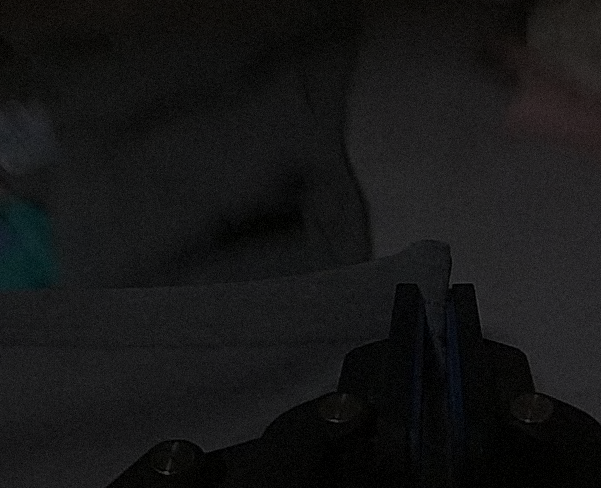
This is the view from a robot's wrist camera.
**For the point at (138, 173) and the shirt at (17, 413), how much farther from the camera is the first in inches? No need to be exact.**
3 inches

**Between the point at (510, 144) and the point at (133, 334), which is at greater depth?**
the point at (510, 144)

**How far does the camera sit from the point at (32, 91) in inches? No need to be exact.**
13 inches

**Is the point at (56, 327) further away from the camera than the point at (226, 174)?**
no

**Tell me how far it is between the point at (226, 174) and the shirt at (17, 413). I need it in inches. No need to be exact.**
5 inches

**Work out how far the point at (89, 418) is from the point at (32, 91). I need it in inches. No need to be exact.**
10 inches

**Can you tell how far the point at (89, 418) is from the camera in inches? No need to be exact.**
7 inches

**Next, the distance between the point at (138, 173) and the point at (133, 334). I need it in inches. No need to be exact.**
4 inches

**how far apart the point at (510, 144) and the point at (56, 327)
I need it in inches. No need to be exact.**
8 inches

